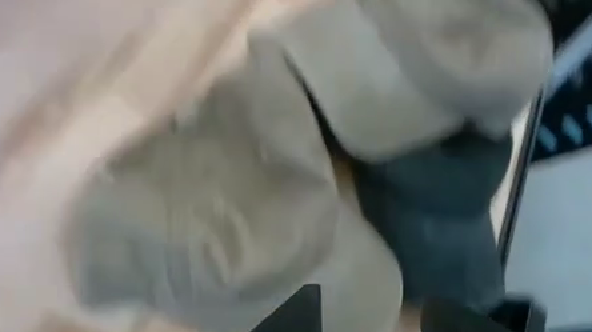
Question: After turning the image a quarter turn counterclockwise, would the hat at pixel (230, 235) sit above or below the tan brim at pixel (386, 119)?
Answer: below

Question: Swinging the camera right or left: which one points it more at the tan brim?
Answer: right

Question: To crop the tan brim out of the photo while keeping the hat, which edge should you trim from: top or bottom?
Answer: top

